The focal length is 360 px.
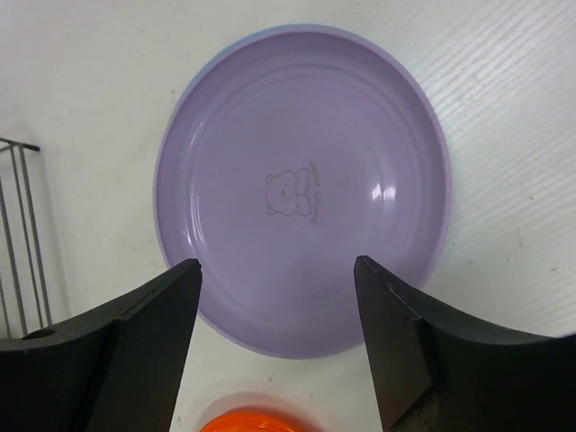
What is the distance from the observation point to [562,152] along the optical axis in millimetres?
183

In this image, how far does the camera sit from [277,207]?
0.791ft

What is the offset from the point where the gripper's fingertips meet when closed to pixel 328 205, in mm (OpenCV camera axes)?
(30, -27, 78)

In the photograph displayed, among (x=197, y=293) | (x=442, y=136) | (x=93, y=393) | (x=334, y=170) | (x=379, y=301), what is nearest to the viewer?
(x=93, y=393)

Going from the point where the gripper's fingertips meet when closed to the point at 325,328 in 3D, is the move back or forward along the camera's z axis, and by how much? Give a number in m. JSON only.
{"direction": "forward", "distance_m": 0.072}

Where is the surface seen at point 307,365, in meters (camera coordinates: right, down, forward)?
(0.013, 0.105, 0.254)

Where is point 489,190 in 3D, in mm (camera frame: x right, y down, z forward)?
(112, -16, 198)

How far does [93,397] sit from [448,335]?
0.07 m

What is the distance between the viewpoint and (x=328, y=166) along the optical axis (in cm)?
22.5

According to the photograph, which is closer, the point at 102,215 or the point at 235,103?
the point at 235,103

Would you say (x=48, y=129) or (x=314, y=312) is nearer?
(x=314, y=312)

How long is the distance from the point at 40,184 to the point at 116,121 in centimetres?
12.0

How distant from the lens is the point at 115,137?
306 millimetres

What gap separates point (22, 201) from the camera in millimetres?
358

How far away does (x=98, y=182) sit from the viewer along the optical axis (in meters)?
0.32

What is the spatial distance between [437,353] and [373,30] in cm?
20.5

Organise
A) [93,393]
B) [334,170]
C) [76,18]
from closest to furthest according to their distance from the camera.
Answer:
[93,393]
[334,170]
[76,18]

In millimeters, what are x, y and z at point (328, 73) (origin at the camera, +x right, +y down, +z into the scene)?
(23, -89, 216)

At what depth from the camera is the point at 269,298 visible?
0.24m

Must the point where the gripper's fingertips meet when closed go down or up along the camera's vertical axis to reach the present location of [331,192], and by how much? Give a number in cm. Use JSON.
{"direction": "up", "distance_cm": 3.6}

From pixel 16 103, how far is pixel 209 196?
0.26 meters

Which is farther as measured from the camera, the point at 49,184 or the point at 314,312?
the point at 49,184

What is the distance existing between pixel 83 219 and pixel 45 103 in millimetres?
119

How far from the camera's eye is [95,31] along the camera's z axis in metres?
0.30

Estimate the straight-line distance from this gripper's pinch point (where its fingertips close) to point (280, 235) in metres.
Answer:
0.09

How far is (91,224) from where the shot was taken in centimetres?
32.8

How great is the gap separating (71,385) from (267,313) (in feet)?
0.61
